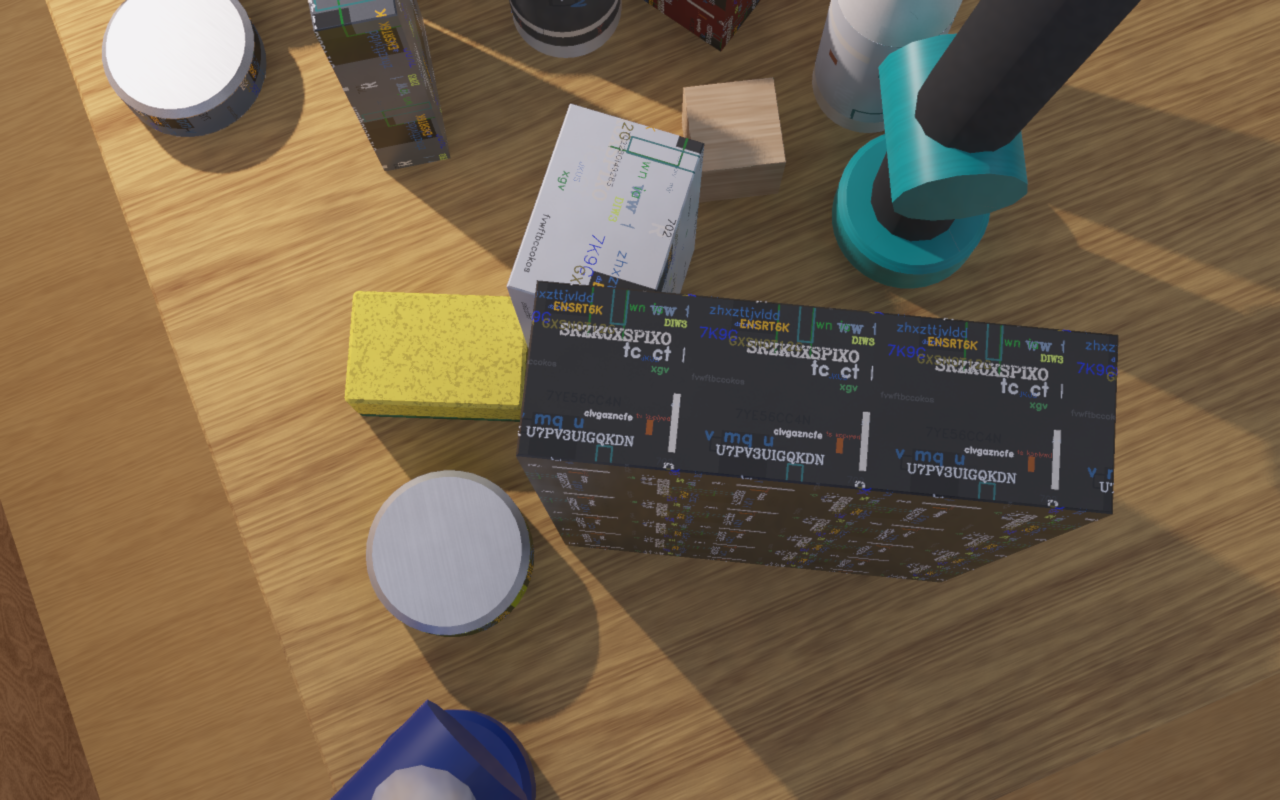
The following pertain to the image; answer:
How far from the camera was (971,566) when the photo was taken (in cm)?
67.4

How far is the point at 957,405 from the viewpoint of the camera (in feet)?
1.596

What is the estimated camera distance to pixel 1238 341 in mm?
790

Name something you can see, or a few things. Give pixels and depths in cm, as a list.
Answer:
- sponge (435, 357): 75.2 cm
- box (611, 211): 64.2 cm

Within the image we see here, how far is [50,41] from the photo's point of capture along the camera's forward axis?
1.546 m

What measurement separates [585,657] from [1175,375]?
1.174ft

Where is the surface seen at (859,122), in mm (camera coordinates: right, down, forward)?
(123, -156, 804)

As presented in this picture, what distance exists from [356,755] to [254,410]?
0.640 feet

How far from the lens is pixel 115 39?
0.794m

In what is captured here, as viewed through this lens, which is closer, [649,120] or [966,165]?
[966,165]

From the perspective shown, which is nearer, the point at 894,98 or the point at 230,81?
the point at 894,98

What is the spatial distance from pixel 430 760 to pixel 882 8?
1.330ft

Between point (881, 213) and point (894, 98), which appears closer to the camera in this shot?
point (894, 98)

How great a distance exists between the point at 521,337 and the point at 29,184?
97.7 centimetres

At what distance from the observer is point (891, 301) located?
0.796 m

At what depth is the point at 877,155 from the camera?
777 mm

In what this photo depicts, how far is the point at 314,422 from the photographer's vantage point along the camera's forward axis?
0.785 meters

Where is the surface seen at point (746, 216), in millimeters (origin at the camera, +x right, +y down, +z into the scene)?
(60, -104, 807)
